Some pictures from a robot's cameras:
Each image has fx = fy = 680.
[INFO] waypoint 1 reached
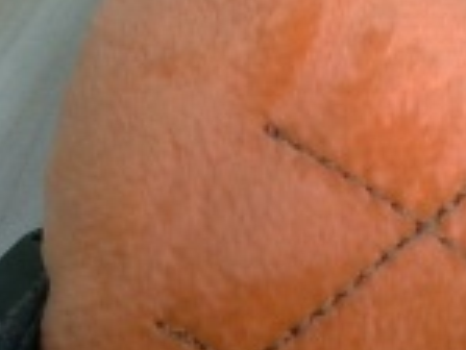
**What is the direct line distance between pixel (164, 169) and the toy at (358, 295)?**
Roughly 2.3 cm

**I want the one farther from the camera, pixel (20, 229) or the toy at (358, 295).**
Pixel (20, 229)

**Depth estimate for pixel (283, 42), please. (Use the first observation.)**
Roughly 7.0 cm

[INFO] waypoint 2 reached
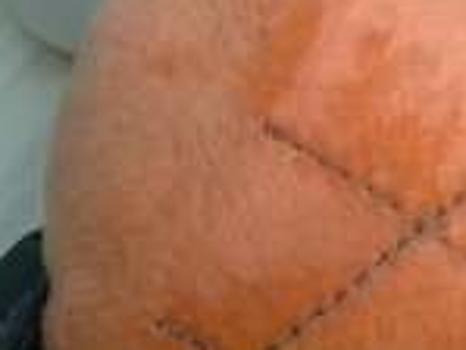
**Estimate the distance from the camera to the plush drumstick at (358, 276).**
Roughly 6.3 cm

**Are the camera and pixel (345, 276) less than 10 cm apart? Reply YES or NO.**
YES

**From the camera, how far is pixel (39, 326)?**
Roughly 7.6 cm

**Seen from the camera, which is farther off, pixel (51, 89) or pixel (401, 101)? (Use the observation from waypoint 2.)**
Pixel (51, 89)

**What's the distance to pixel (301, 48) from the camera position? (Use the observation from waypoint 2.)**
Roughly 6.9 cm

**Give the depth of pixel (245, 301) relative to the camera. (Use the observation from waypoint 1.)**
Roughly 6.4 cm

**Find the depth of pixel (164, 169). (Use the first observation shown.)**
Roughly 6.9 cm

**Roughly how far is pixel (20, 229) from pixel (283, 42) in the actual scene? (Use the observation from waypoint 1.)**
Roughly 8.6 cm

